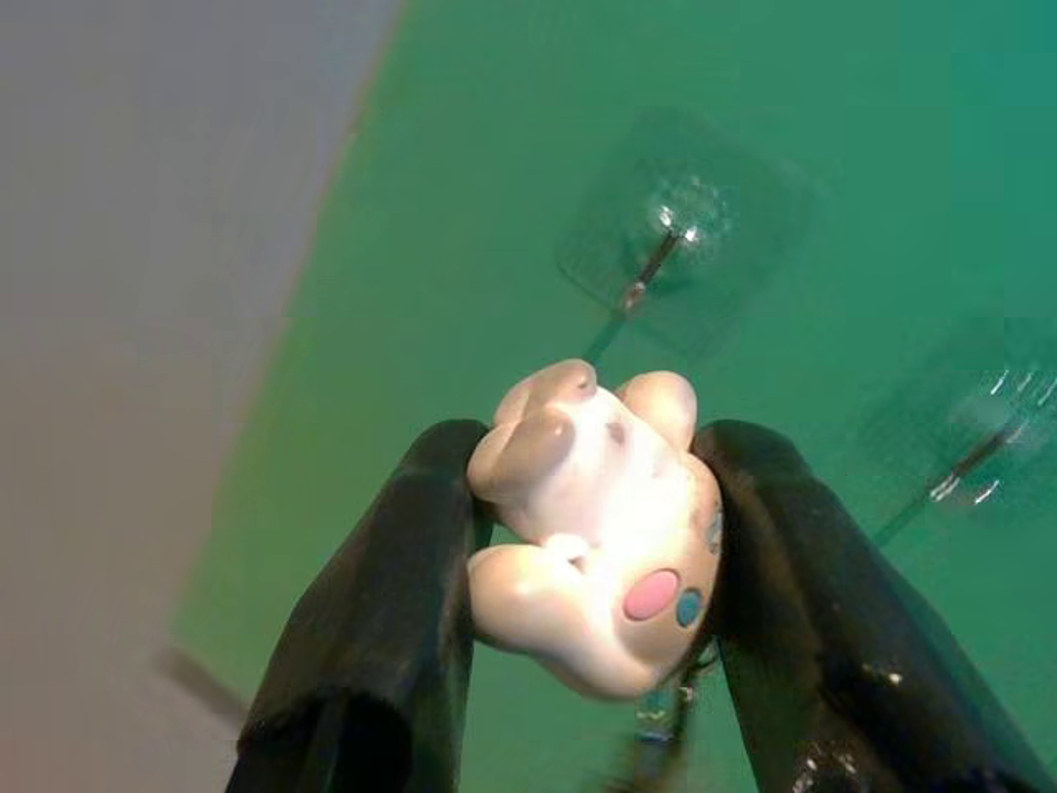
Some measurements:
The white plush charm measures 2.5 cm across.
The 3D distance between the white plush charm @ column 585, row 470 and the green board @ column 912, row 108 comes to 13.4 cm.
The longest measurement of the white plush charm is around 3.7 cm.
